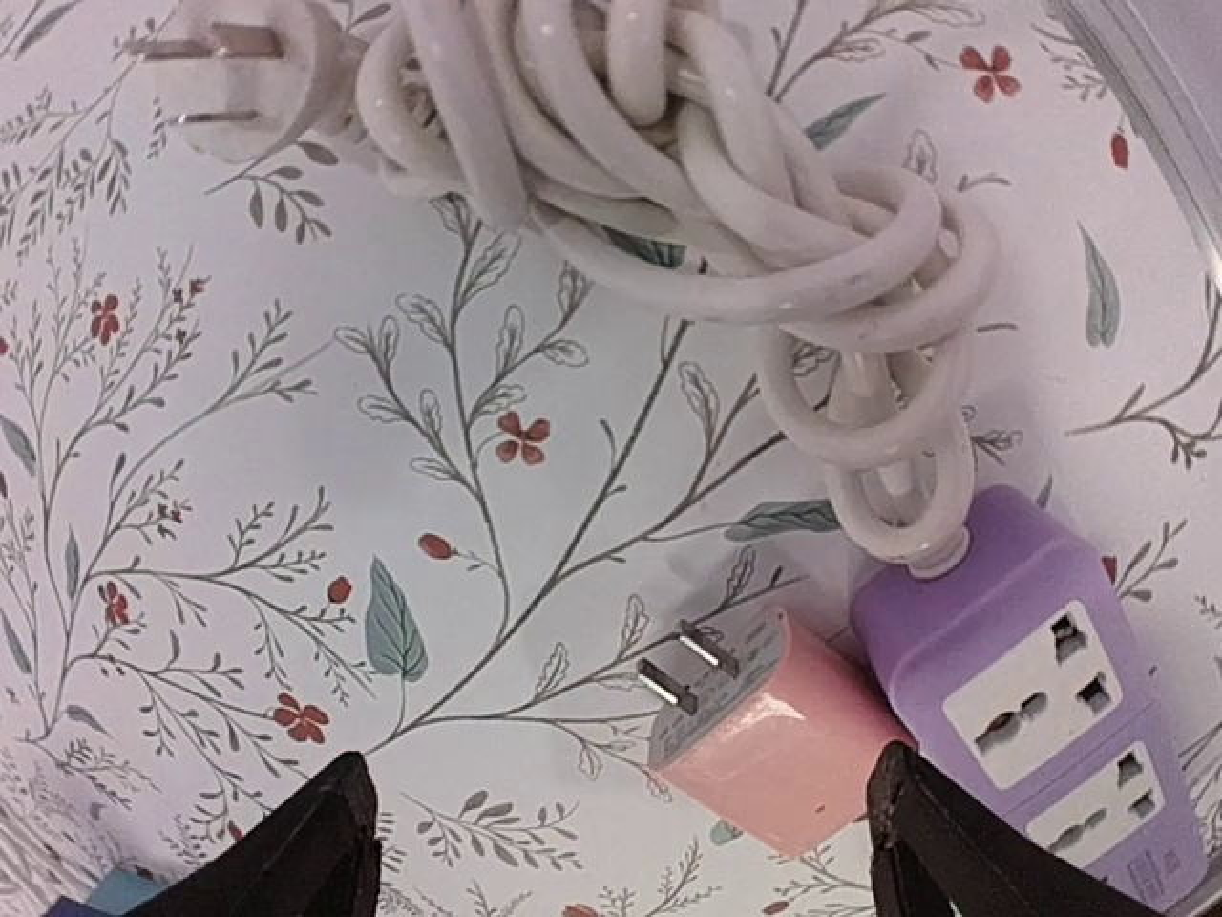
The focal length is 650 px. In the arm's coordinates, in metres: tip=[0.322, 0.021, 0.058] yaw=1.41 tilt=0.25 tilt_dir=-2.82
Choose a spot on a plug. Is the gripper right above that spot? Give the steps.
Plug: at (778, 734)
Spot straight below the gripper: (645, 642)
Gap right in the image ≈ 0.027 m
Gap up in the image ≈ -0.005 m
Image right, in the arm's axes = (cos(yaw), sin(yaw)) = (cos(1.41), sin(1.41)) = (0.160, 0.987)
Image up, in the arm's axes = (-sin(yaw), cos(yaw)) = (-0.987, 0.160)
Move = gap right × image right + gap up × image up = 0.027 × (0.160, 0.987) + (-0.005) × (-0.987, 0.160) = (0.009, 0.026) m
Goal = tip + move = (0.322, 0.021) + (0.009, 0.026) = (0.331, 0.047) m
Distance to move = √(0.009² + 0.026²) = 0.028 m
Lined up (within 0.02 m)? 0.028 ≥ 0.02, so no
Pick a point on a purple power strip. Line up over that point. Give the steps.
Purple power strip: at (1007, 660)
Spot straight below the gripper: (645, 642)
Gap right in the image ≈ 0.070 m
Gap up in the image ≈ 0.011 m (measured parallel to the ground, though from here the point appears below the landing spot)
Image right, in the arm's axes = (cos(yaw), sin(yaw)) = (cos(1.41), sin(1.41)) = (0.160, 0.987)
Image up, in the arm's axes = (-sin(yaw), cos(yaw)) = (-0.987, 0.160)
Move = gap right × image right + gap up × image up = 0.070 × (0.160, 0.987) + 0.011 × (-0.987, 0.160) = (0.000, 0.071) m
Goal = tip + move = (0.322, 0.021) + (0.000, 0.071) = (0.322, 0.092) m
Distance to move = √(0.000² + 0.071²) = 0.071 m
Lined up already (within 0.02 m)? 0.071 ≥ 0.02, so no
